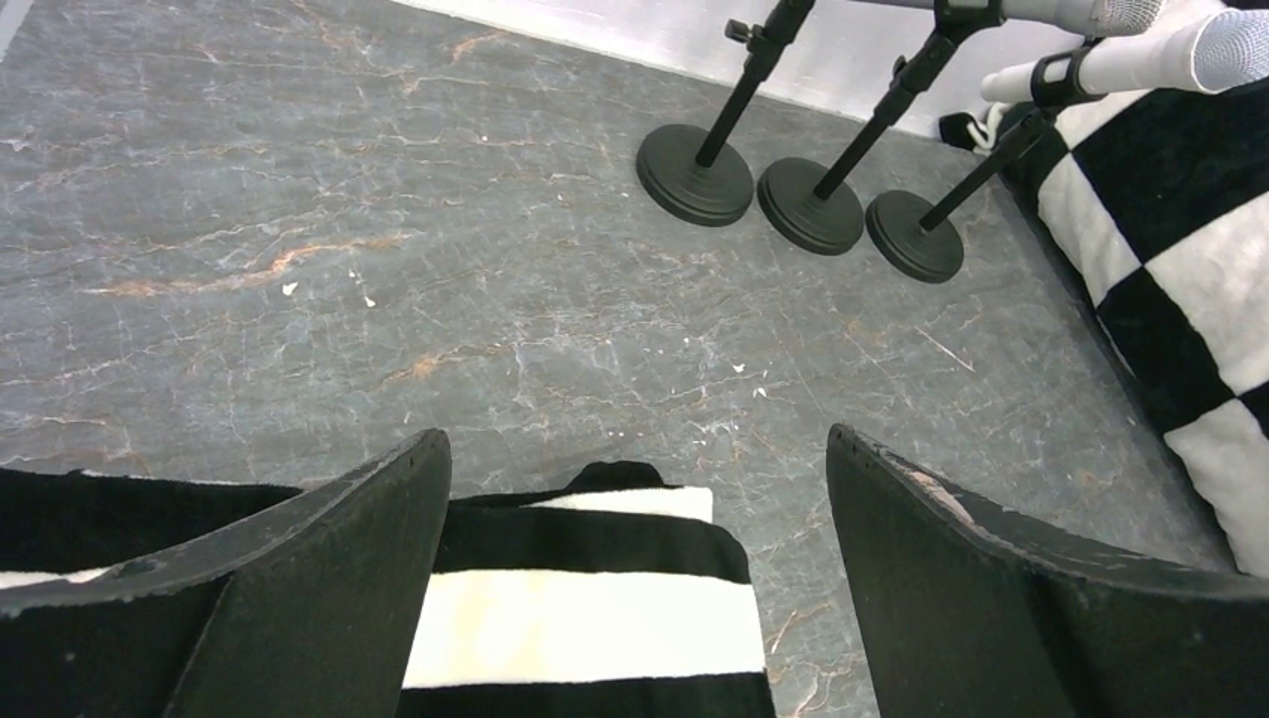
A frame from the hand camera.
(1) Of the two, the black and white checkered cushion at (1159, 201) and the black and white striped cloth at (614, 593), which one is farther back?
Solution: The black and white checkered cushion
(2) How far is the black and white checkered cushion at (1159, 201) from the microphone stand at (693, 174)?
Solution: 45.1 cm
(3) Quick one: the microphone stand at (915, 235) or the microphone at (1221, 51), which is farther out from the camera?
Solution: The microphone stand
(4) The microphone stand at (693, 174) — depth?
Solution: 56.6 cm
